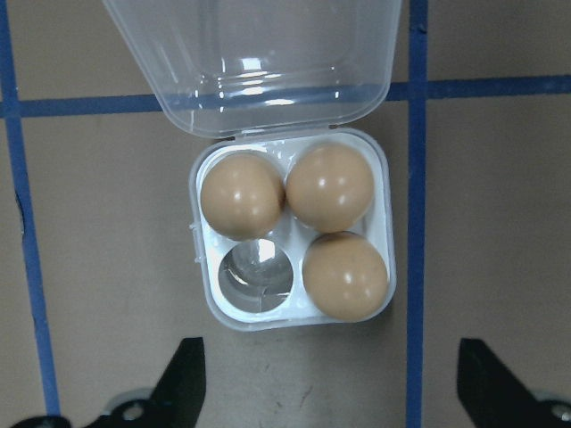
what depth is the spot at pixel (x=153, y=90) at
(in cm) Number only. 23.5
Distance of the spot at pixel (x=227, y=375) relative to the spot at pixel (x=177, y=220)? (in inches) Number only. 4.1
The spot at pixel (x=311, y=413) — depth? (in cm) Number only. 26.5
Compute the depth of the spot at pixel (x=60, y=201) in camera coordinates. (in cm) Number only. 24.9
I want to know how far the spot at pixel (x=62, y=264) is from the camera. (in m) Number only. 0.255
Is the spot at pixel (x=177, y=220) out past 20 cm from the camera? yes
